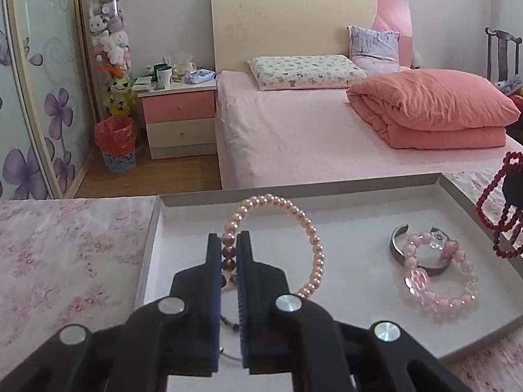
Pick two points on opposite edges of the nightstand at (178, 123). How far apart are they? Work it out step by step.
True span: about 46.7 cm
Edges: (175, 82), (182, 156)
Span in the image = sqrt((182 - 175)^2 + (156 - 82)^2) = 74 px
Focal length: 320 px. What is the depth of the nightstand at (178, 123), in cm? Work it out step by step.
Distance from the camera = focal length * true span / span in the image = 320 * 46.7 / 74 = 201.9 cm
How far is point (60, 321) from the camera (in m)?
0.212
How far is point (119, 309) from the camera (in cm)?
22.9
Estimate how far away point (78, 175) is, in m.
1.792
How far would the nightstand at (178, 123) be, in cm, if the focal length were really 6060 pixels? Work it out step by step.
Distance from the camera = focal length * true span / span in the image = 6060 * 46.7 / 74 = 3824.4 cm
